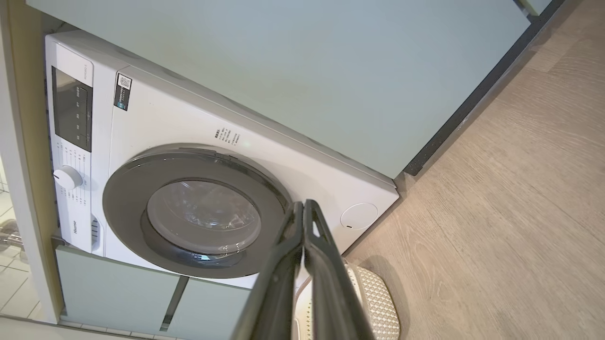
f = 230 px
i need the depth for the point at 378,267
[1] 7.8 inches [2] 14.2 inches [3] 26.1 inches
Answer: [3]
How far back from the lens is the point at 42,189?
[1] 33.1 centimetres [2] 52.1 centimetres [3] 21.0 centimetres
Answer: [2]
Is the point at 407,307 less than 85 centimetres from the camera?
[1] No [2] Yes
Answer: [2]
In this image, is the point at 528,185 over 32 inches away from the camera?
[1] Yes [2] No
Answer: [2]
